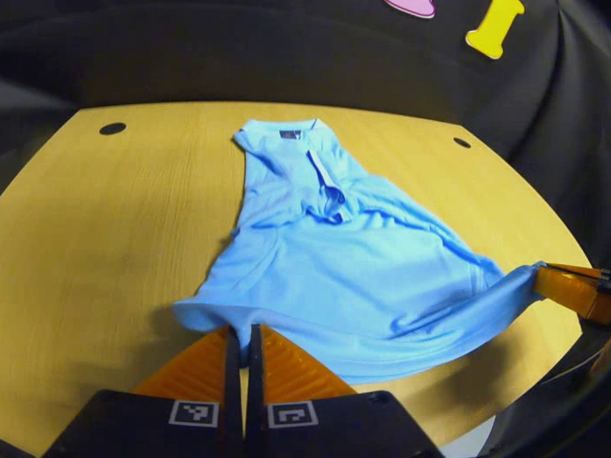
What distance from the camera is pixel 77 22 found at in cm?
22.9

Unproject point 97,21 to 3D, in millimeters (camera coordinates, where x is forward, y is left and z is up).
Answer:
(251, 336, 412)

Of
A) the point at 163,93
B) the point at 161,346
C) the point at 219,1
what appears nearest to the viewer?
the point at 161,346

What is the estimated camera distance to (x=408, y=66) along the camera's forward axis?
0.529 m

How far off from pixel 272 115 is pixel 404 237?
0.397 metres

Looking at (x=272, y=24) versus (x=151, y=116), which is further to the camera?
(x=151, y=116)

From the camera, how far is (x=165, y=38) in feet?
1.151

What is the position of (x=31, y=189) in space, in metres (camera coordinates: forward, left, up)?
(0.266, 0.405, 0.058)

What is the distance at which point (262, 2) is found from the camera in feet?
1.096

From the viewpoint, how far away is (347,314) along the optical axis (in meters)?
0.251

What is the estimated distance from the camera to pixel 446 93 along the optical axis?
24.77 inches

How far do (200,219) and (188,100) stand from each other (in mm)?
393

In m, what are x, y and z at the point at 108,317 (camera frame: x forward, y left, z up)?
(0.197, 0.171, -0.097)

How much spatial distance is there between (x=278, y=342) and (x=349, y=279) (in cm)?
16.0

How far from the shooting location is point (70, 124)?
41.0cm

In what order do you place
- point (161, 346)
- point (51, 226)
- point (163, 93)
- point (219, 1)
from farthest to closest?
point (163, 93) → point (219, 1) → point (51, 226) → point (161, 346)

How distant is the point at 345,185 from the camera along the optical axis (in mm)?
377

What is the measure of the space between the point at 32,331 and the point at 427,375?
1.234ft

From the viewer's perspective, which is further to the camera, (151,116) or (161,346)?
(151,116)

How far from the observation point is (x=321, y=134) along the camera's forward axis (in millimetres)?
498

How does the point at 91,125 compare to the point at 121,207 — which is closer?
the point at 121,207

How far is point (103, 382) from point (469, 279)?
0.384m
